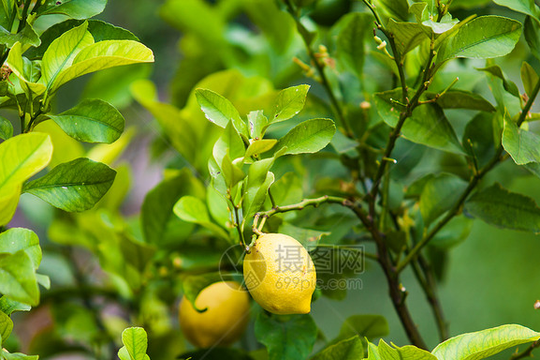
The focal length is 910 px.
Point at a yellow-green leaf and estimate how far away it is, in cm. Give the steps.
Pixel: (103, 59)
Edges: (52, 81), (146, 47)
Size in pixels = sqrt((146 - 52)^2 + (81 - 47)^2) = 100 px
Physical size ≈ 8.7 cm
Distance from the camera = focal length * physical size / size in pixels = 910 * 8.7 / 100 = 79.2 cm
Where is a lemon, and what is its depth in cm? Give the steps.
Pixel: (280, 274)
Edges: (261, 235), (299, 312)
Size in pixels = sqrt((299 - 261)^2 + (312 - 235)^2) = 86 px
Physical size ≈ 8.0 cm
Distance from the camera = focal length * physical size / size in pixels = 910 * 8.0 / 86 = 84.7 cm
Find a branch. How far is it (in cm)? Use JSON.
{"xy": [514, 359], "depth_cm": 97.2}
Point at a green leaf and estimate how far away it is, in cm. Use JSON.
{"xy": [480, 346], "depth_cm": 78.6}
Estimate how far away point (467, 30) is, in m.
0.85
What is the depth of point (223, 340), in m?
1.10
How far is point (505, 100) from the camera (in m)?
0.94
